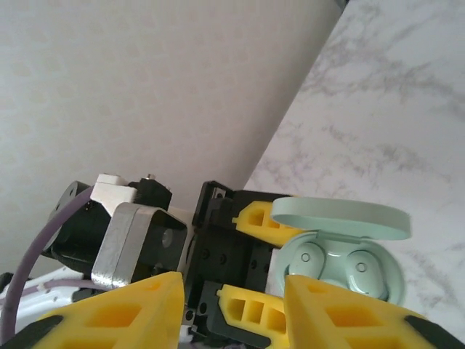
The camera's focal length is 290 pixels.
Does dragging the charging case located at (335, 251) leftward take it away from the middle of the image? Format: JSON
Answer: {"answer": "no"}
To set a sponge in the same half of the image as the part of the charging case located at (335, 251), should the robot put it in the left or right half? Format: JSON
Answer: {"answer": "right"}
